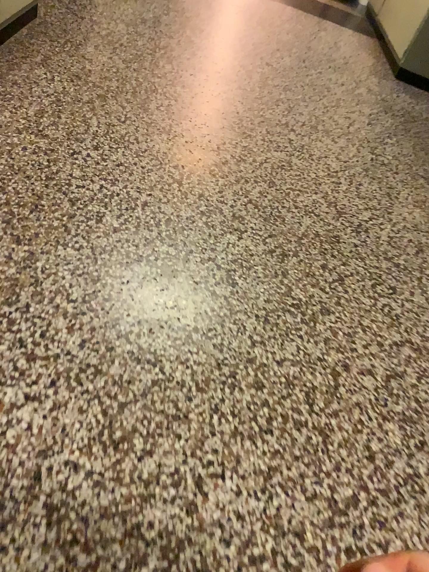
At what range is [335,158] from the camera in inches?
110

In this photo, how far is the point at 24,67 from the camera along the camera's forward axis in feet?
8.05

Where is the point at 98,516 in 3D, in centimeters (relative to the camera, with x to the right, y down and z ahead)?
(-27, 55, 111)

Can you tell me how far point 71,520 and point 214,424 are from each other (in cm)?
45

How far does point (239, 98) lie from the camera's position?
301 cm

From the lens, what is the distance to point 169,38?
3336 millimetres

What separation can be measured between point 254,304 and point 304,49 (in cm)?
324

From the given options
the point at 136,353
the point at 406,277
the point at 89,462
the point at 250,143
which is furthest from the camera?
the point at 250,143

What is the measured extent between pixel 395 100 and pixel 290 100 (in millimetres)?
1187

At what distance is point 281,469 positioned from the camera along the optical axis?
4.37ft

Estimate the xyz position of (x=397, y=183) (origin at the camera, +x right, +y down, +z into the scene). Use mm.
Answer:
(1085, -571, 2801)

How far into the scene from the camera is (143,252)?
1.78 metres

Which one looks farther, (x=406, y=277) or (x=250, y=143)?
(x=250, y=143)

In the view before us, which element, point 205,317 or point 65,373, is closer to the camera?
point 65,373

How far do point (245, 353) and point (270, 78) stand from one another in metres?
2.52

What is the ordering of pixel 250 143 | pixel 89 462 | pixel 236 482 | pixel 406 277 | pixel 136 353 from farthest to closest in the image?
pixel 250 143, pixel 406 277, pixel 136 353, pixel 236 482, pixel 89 462

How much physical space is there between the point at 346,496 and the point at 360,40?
16.0 ft

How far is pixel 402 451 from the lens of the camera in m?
1.48

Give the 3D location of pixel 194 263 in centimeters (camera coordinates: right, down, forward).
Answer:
(-7, -6, 182)

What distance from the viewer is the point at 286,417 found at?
1.45 m

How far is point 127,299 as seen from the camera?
160 centimetres

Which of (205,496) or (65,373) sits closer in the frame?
(205,496)

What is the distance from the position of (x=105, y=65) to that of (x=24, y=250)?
1.62 meters
